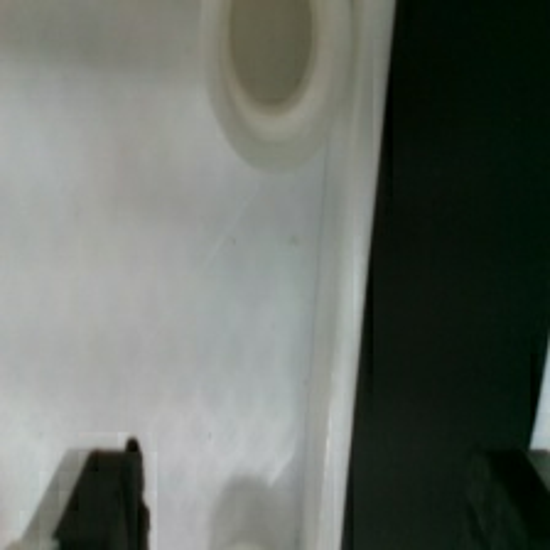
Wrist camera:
The picture puts point (121, 69) at a depth of 115 millimetres.
Going straight from point (153, 524) to point (197, 67) covers 96 millimetres.
Relative to the camera, the round socket @ (271, 62) sits at a depth of 118 millimetres.
Seen from the camera, point (492, 158) lies at a depth of 131 millimetres.
The direct distance between point (492, 158) and the round socket @ (271, 62) works out to 76 millimetres.
